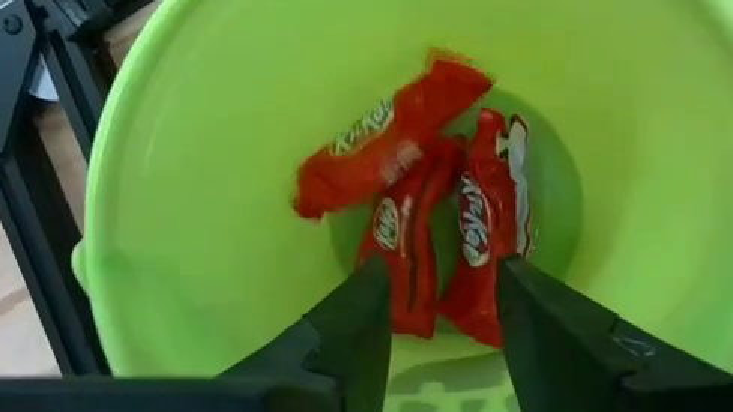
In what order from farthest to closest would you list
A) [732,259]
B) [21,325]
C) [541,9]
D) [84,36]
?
[21,325], [84,36], [541,9], [732,259]

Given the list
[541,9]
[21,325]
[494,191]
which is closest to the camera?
[541,9]

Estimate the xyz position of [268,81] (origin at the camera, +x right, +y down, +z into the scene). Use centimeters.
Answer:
(-2.6, -3.4, 13.3)

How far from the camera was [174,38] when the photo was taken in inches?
4.40

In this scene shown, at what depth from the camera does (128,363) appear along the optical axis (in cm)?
11.5

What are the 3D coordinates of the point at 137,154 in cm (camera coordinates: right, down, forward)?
(-5.4, -1.2, 11.8)

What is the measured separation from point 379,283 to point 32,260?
0.716 feet

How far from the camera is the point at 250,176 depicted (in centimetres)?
14.4

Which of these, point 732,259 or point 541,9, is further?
point 541,9

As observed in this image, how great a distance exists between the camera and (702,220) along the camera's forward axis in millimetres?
102

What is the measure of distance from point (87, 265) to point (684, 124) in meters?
0.137

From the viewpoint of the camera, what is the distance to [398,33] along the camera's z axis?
135 millimetres

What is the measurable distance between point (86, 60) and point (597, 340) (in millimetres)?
246

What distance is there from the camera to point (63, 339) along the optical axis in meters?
0.237

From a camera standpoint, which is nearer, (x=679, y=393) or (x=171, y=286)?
(x=679, y=393)

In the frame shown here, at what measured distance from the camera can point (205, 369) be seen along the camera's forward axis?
13.1 centimetres

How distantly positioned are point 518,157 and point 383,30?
54 mm

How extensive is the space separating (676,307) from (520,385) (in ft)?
0.160

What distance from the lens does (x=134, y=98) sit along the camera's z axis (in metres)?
0.113

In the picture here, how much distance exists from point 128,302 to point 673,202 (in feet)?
0.435

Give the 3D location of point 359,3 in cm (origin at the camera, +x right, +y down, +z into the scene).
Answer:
(-0.2, -5.3, 12.6)

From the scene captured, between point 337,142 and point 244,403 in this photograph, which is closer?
point 244,403

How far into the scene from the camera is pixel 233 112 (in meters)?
0.131
